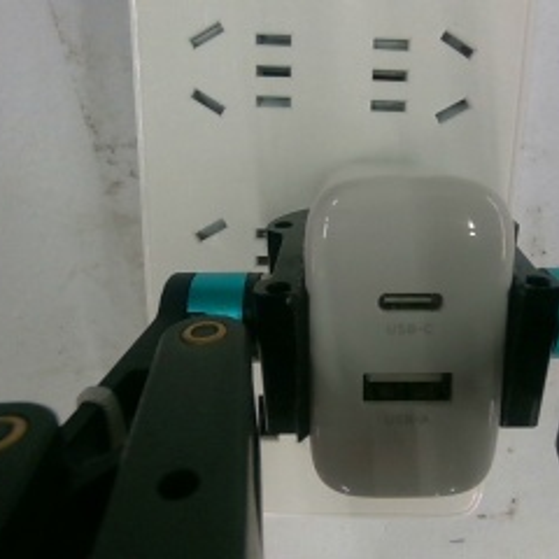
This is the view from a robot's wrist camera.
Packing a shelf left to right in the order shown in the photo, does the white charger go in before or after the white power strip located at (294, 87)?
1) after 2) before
1) after
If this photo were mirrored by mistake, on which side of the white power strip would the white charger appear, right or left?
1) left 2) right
1) left
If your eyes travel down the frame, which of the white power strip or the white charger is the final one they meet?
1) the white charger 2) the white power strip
1) the white charger
